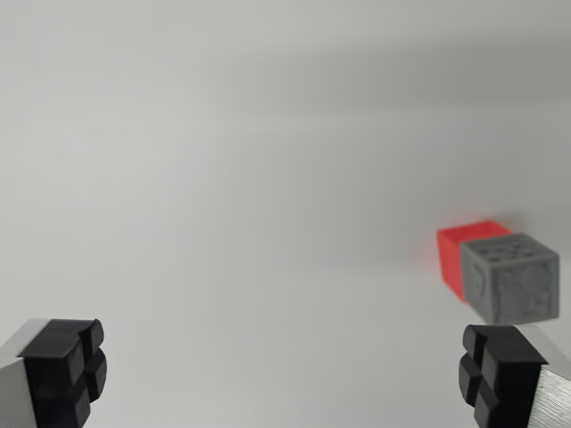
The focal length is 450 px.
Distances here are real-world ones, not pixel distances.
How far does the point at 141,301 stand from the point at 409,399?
0.992 feet

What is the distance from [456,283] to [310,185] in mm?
160

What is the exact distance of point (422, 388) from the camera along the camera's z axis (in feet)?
1.601

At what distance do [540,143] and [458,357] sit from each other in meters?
0.230

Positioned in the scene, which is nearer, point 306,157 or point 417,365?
point 306,157

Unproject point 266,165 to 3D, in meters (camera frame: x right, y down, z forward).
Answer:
(-0.024, -0.047, 0.420)

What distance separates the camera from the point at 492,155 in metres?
0.423

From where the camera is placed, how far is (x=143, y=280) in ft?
1.462

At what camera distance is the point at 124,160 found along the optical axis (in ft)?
1.361

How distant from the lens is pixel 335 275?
45.0 cm

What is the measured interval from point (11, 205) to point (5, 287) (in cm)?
8.4

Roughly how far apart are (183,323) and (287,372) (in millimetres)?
121

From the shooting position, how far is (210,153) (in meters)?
0.416

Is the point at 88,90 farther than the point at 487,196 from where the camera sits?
No

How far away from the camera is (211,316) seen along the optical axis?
0.458m

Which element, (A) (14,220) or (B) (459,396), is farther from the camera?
(B) (459,396)

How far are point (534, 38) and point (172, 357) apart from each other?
456mm

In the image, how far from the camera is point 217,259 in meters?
0.442

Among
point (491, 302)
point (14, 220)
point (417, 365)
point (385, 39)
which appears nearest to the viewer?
point (491, 302)

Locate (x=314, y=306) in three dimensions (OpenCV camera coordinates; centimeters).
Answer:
(2.3, 9.2, 45.8)

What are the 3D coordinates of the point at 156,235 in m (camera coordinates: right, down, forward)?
(-0.130, 0.020, 0.434)

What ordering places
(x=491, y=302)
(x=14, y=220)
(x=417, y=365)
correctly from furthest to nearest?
(x=417, y=365)
(x=14, y=220)
(x=491, y=302)

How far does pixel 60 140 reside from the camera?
16.10 inches
